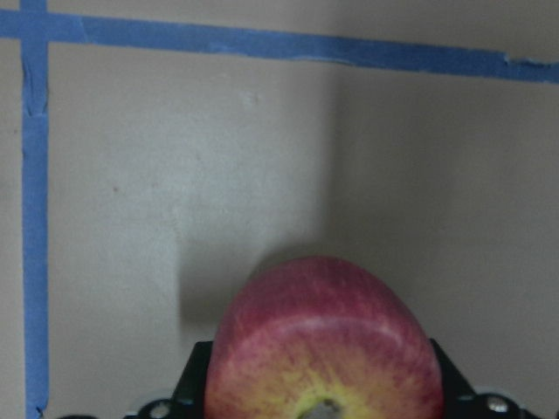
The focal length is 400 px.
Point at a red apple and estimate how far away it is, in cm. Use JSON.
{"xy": [317, 340], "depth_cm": 12.8}
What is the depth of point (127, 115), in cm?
16.1
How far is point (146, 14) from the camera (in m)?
0.155
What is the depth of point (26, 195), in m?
0.165
